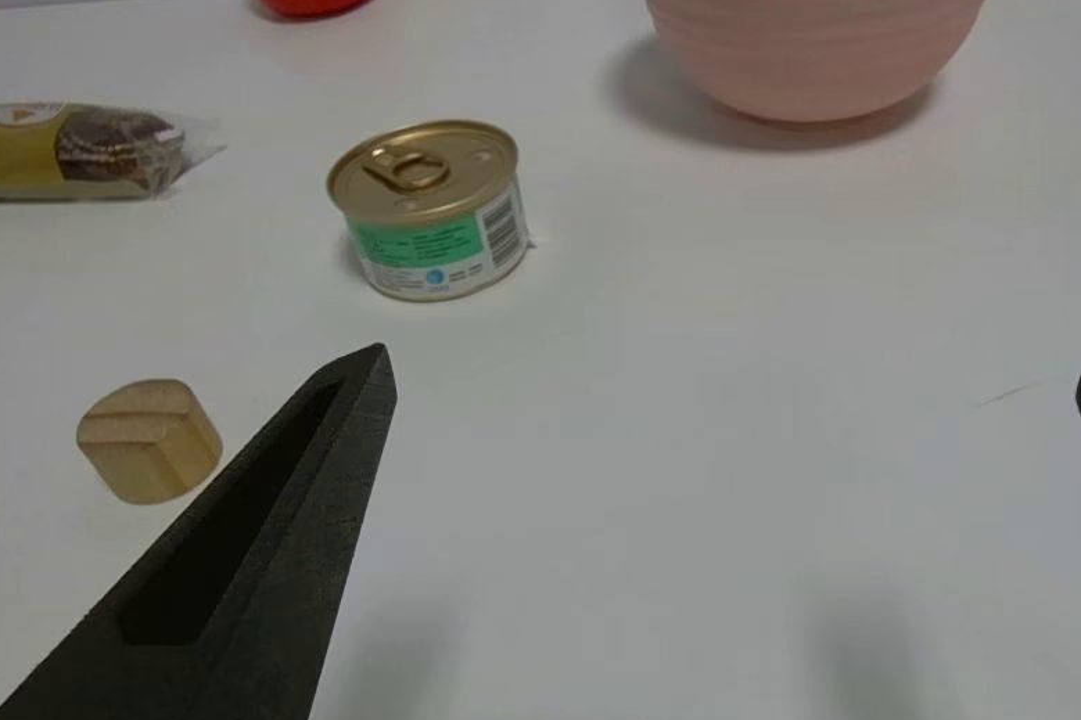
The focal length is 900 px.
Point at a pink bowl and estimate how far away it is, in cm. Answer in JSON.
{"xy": [818, 7], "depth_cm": 31.7}
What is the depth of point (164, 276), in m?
0.34
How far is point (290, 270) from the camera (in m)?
0.34
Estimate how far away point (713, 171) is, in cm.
36.7
